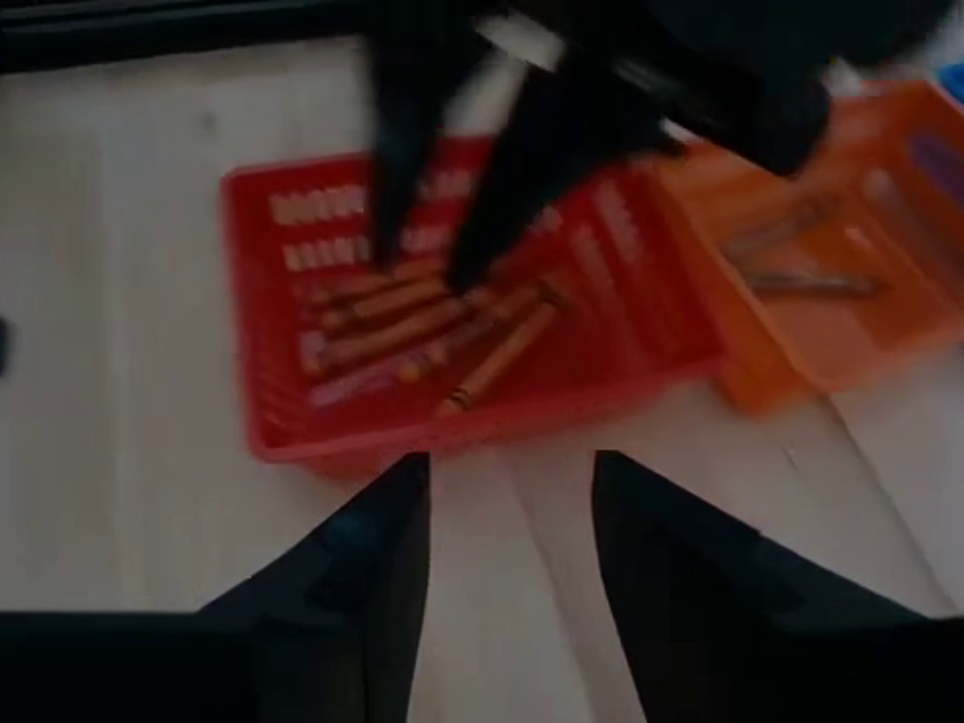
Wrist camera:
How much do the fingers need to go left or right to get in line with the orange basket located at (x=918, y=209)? 20.2 cm to the right
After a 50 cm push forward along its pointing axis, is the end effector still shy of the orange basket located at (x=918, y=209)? no
